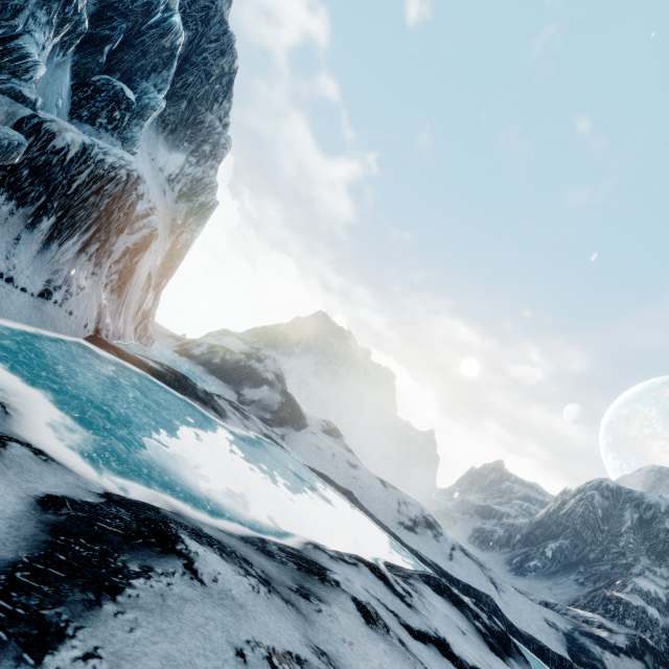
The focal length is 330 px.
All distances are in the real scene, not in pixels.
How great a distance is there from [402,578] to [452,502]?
7040 cm

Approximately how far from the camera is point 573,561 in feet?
137

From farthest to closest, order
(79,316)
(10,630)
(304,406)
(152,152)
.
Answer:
(304,406), (152,152), (79,316), (10,630)

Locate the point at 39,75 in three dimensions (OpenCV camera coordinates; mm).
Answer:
(-7711, -6755, 8734)

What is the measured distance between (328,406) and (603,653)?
57530 mm

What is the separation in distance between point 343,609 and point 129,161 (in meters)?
14.2

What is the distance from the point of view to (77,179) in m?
10.1

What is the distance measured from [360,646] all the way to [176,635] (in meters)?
3.10

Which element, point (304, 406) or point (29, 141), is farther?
point (304, 406)

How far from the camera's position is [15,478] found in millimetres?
3580

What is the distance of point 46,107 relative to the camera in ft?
32.3

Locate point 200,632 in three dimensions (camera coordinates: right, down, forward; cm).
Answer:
(-102, 226, 254)

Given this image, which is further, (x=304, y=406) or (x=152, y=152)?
(x=304, y=406)

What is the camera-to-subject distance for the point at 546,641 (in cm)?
2294

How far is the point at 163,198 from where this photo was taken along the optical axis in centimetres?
2120

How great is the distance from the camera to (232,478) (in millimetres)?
10773

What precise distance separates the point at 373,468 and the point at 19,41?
3124 inches

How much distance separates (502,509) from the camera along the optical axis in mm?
61156

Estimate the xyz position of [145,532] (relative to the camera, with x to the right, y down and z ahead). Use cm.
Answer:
(-195, 205, 346)

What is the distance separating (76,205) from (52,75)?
3.75 metres

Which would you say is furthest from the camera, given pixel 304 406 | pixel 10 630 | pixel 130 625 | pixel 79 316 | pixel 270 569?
pixel 304 406

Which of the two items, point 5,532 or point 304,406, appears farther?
point 304,406

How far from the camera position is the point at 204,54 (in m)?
23.8
